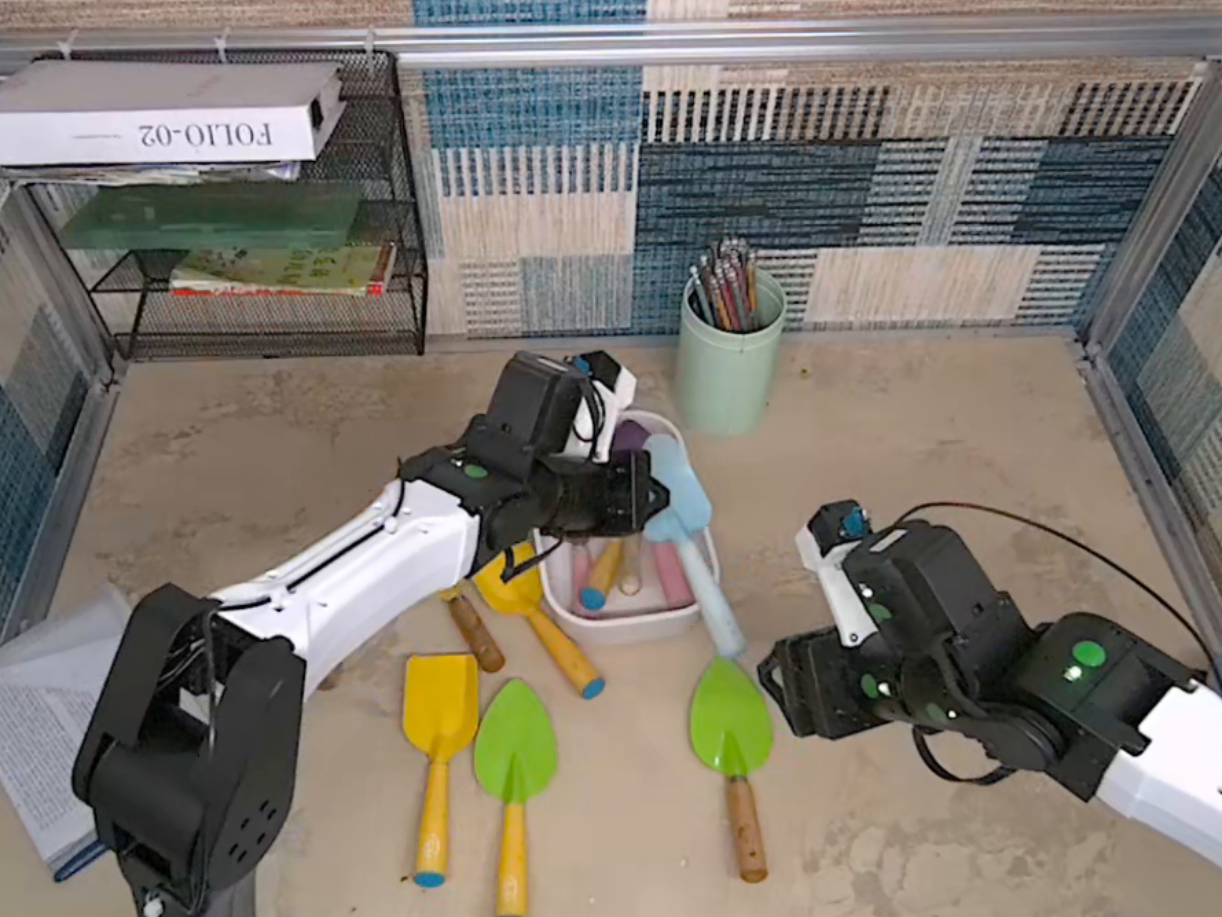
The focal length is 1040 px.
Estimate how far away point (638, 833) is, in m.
0.869
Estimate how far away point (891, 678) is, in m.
0.642
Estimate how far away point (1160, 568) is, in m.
1.035
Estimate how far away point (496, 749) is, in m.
0.915
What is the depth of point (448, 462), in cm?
69.4
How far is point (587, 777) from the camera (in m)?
0.913
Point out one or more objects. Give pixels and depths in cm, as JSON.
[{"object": "mint green pencil cup", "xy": [723, 376], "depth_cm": 109.0}, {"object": "green trowel yellow handle", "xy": [516, 749], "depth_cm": 91.8}, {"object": "coloured pencils bundle", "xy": [725, 277], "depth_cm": 104.7}, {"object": "green trowel wooden handle", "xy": [729, 726], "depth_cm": 93.2}, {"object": "yellow scoop yellow handle", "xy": [440, 693], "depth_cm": 93.5}]
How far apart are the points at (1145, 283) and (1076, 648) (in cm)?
80.7
